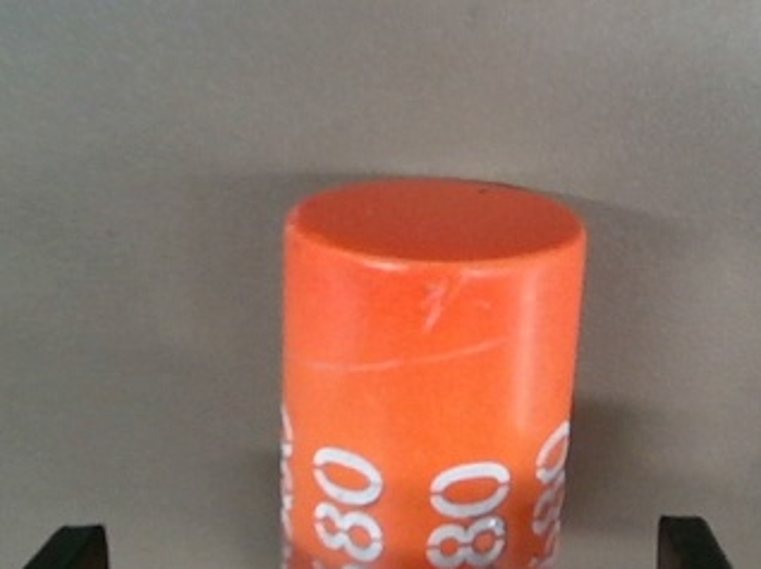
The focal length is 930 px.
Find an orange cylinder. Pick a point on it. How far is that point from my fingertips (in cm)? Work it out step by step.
Where the fingertips would meet: at (389, 542), depth ≈ 16.4 cm
Orange cylinder: at (431, 288), depth ≈ 12.7 cm
Ahead = object depth − fingertip depth = 12.7 − 16.4 = -3.7 cm
Right of the fingertips ≈ 0.8 cm
Down from the fingertips ≈ -4.9 cm
Distance = √(ahead² + right² + down²) = √((-3.7)² + 0.8² + (-4.9)²) = 6.2 cm
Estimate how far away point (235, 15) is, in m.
0.16
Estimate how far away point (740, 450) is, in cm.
17.3
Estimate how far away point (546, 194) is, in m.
0.16
